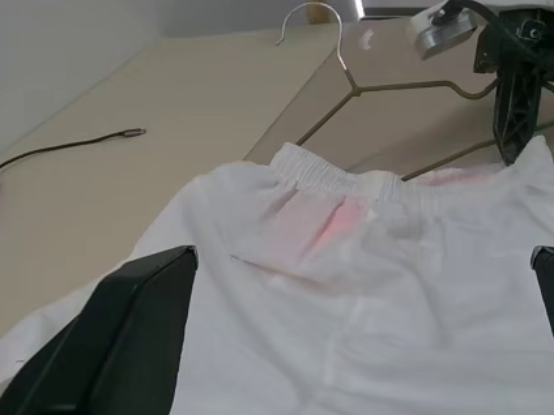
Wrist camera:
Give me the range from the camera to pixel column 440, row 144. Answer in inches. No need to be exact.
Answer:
18in
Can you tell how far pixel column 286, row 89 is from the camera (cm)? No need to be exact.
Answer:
64cm
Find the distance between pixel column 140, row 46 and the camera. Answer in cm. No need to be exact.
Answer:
90cm
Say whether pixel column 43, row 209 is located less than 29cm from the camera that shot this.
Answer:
no
